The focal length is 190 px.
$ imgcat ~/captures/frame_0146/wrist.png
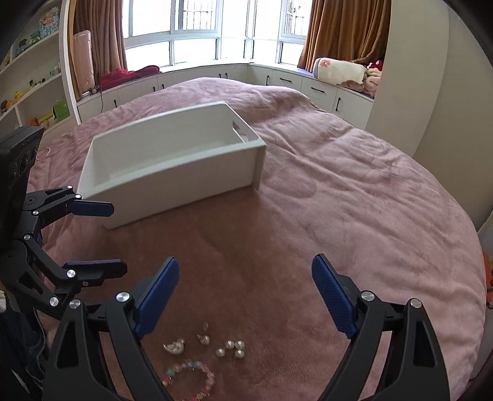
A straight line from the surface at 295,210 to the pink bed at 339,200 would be 4.0 in long.
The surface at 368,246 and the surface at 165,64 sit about 96.4 in from each other.
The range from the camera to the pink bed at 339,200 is 13.3 in.
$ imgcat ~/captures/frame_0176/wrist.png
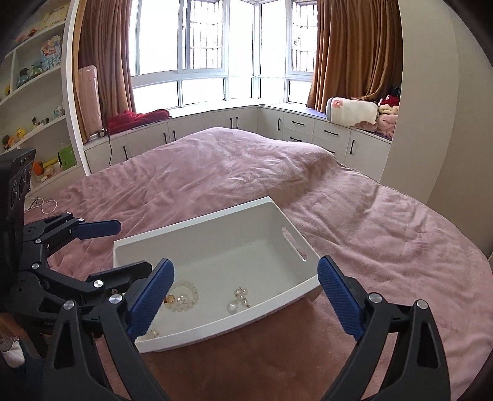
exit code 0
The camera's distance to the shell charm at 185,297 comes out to 11.4 in.
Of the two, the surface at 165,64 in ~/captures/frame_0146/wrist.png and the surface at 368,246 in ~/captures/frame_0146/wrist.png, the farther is the surface at 165,64 in ~/captures/frame_0146/wrist.png.
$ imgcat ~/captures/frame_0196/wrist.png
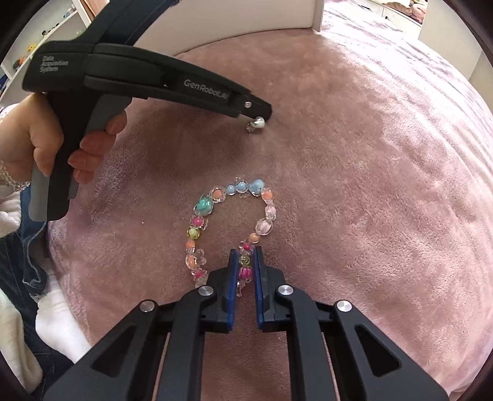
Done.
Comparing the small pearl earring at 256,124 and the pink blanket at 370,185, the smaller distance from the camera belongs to the pink blanket.
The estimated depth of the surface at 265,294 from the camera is 3.0 in.
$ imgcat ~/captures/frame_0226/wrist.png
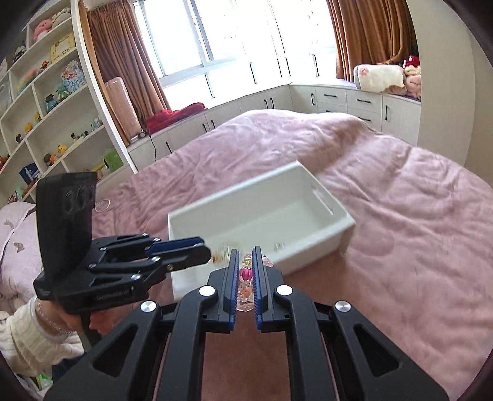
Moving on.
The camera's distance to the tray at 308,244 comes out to 9.6 in.
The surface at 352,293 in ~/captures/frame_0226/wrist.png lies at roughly 10.1 in from the camera.
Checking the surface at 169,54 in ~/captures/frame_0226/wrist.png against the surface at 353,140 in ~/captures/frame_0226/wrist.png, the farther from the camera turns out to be the surface at 169,54 in ~/captures/frame_0226/wrist.png.
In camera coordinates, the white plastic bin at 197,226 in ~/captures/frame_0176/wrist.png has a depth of 11.6 in.
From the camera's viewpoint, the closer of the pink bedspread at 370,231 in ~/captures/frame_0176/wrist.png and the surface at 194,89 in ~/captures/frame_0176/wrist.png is the pink bedspread at 370,231 in ~/captures/frame_0176/wrist.png.
